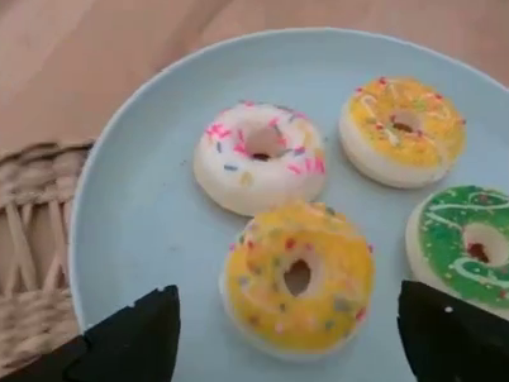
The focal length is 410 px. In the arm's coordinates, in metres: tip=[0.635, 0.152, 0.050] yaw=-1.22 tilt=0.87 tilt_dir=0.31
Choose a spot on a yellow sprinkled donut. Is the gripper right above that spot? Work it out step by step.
Yellow sprinkled donut: at (298, 275)
Spot straight below the gripper: (285, 293)
Offset right in the image ~ 0.005 m
Offset up in the image ~ 0.007 m
Image right, in the arm's axes = (cos(yaw), sin(yaw)) = (cos(-1.22), sin(-1.22)) = (0.344, -0.939)
Image up, in the arm's axes = (-sin(yaw), cos(yaw)) = (0.939, 0.344)
Move = offset right * image right + offset up * image up = 0.005 * (0.344, -0.939) + 0.007 * (0.939, 0.344) = (0.008, -0.002) m
Goal = tip + move = (0.635, 0.152) + (0.008, -0.002) = (0.643, 0.150) m
Distance to move = sqrt(0.008**2 + (-0.002)**2) = 0.008 m
Lined up (within 0.02 m)? 0.008 < 0.02, so yes
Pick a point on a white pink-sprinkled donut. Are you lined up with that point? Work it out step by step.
White pink-sprinkled donut: at (260, 154)
Spot straight below the gripper: (285, 293)
Offset right in the image ~ -0.006 m
Offset up in the image ~ 0.048 m
Image right, in the arm's axes = (cos(yaw), sin(yaw)) = (cos(-1.22), sin(-1.22)) = (0.344, -0.939)
Image up, in the arm's axes = (-sin(yaw), cos(yaw)) = (0.939, 0.344)
Move = offset right * image right + offset up * image up = -0.006 * (0.344, -0.939) + 0.048 * (0.939, 0.344) = (0.043, 0.022) m
Goal = tip + move = (0.635, 0.152) + (0.043, 0.022) = (0.678, 0.174) m
Distance to move = sqrt(0.043**2 + 0.022**2) = 0.048 m
Lined up (within 0.02 m)? 0.048 >= 0.02, so no
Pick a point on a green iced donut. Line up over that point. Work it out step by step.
Green iced donut: at (484, 248)
Spot straight below the gripper: (285, 293)
Offset right in the image ~ 0.062 m
Offset up in the image ~ 0.016 m
Image right, in the arm's axes = (cos(yaw), sin(yaw)) = (cos(-1.22), sin(-1.22)) = (0.344, -0.939)
Image up, in the arm's axes = (-sin(yaw), cos(yaw)) = (0.939, 0.344)
Move = offset right * image right + offset up * image up = 0.062 * (0.344, -0.939) + 0.016 * (0.939, 0.344) = (0.036, -0.053) m
Goal = tip + move = (0.635, 0.152) + (0.036, -0.053) = (0.671, 0.099) m
Distance to move = sqrt(0.036**2 + (-0.053)**2) = 0.064 m
Lined up before moving (within 0.02 m)? 0.064 >= 0.02, so no
